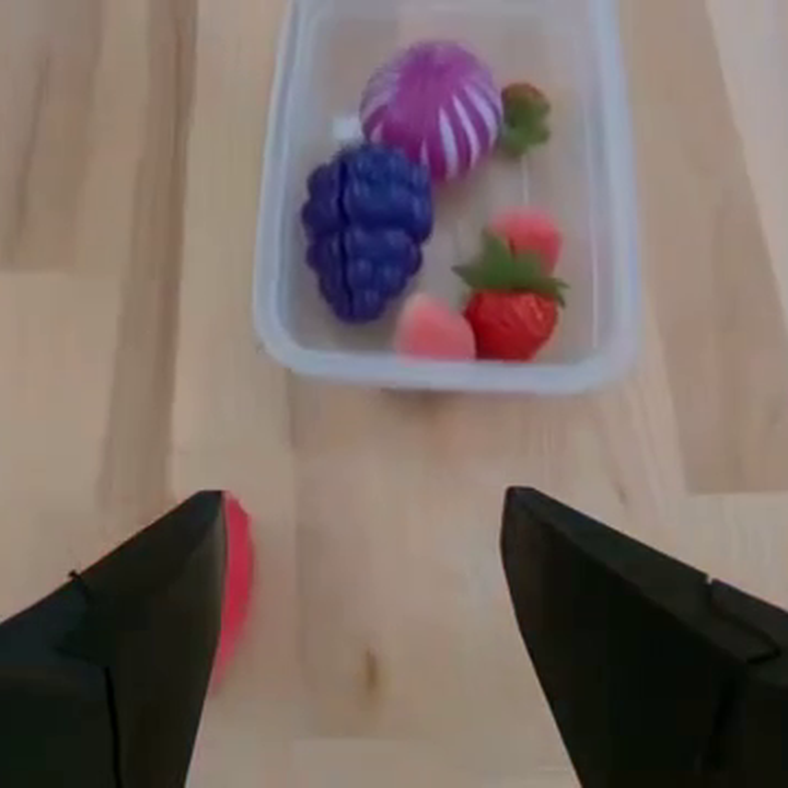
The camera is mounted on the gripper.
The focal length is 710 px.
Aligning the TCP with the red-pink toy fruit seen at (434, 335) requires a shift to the right.
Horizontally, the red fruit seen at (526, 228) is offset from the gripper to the right.
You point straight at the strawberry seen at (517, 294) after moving 7 centimeters to the right and 0 centimeters up.
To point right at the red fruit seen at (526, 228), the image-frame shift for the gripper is up.
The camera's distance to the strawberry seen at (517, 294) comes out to 25 centimeters.
